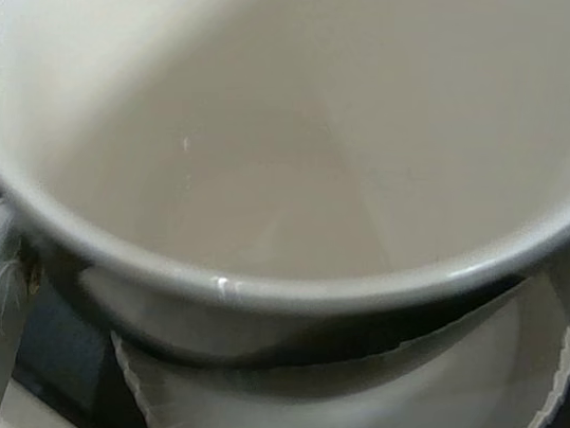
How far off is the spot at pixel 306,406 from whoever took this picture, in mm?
approx. 151 mm

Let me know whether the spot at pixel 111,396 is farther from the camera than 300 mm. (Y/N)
N

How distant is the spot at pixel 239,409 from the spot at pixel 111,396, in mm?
approx. 31 mm

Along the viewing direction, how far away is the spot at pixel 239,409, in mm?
approx. 152 mm

